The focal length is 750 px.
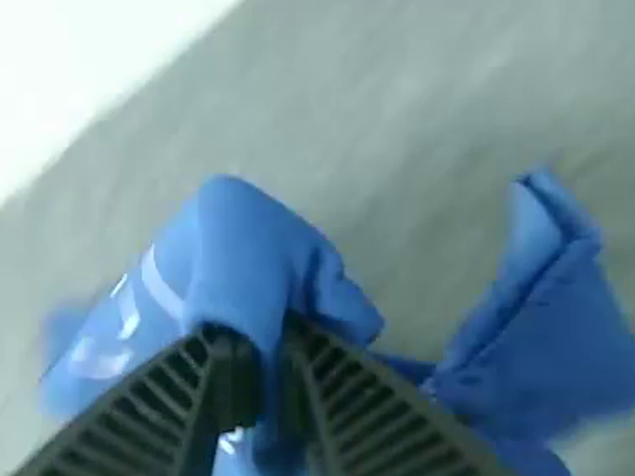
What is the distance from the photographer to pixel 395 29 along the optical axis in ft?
1.292

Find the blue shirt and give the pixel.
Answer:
(259, 259)

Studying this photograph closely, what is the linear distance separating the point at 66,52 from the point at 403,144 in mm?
231

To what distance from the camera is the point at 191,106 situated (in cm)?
45.1

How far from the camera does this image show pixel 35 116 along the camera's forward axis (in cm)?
49.4

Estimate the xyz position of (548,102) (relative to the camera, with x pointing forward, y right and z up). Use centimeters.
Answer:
(34.2, 10.5, 6.1)

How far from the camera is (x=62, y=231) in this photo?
0.471 m

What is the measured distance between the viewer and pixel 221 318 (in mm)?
125

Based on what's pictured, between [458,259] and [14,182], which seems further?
[14,182]

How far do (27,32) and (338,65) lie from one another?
192 mm

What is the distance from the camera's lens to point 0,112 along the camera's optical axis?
483 mm

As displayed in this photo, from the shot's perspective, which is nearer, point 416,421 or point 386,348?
point 416,421

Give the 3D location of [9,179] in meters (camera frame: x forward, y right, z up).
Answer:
(0.510, -0.210, 0.040)

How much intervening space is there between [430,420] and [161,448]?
0.116 feet

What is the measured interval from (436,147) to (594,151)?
0.072 meters

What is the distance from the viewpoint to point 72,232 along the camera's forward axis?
0.467 meters

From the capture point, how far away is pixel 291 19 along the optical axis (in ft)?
1.415

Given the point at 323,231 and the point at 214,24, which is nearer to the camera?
the point at 323,231
